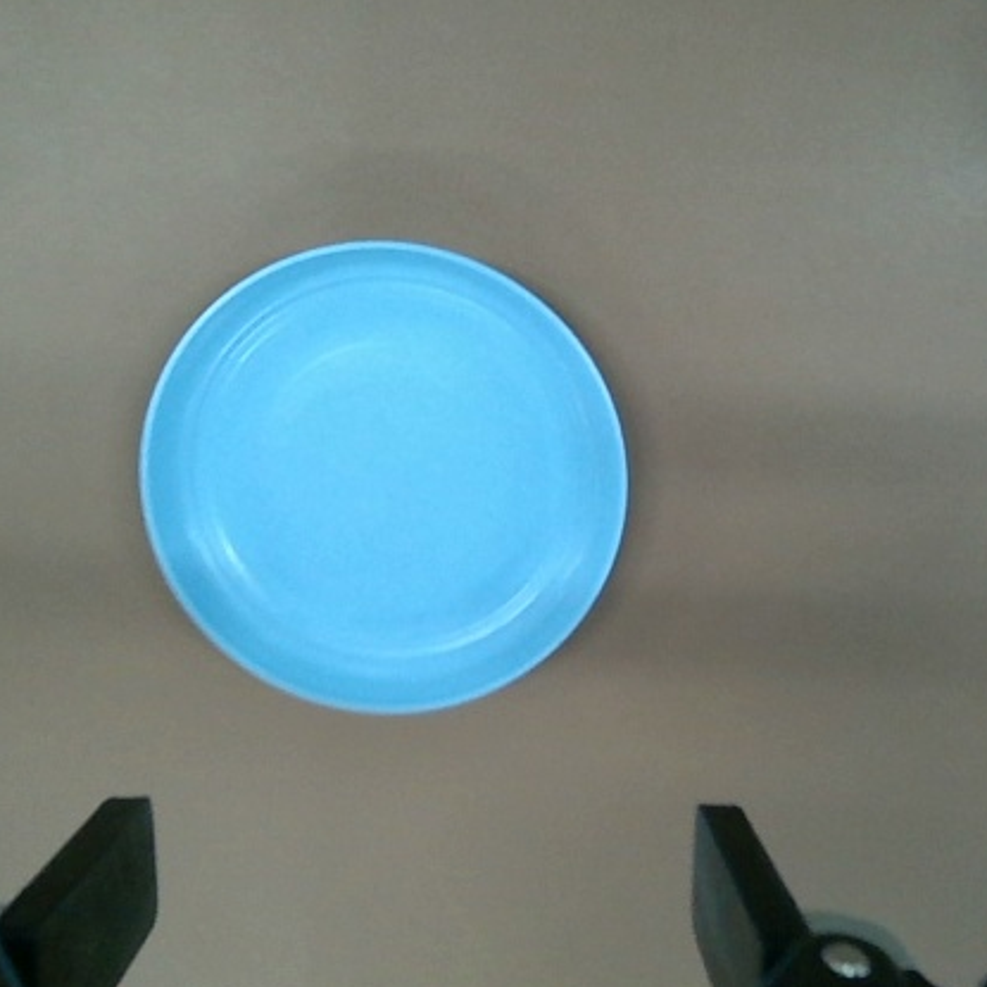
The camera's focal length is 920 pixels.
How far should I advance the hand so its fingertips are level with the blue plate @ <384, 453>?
Looks like 236mm.
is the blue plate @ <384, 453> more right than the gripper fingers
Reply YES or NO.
NO
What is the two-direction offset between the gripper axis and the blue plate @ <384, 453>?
It's 33mm left and 49mm up in the gripper's frame.
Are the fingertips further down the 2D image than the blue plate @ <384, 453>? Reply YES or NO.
YES.
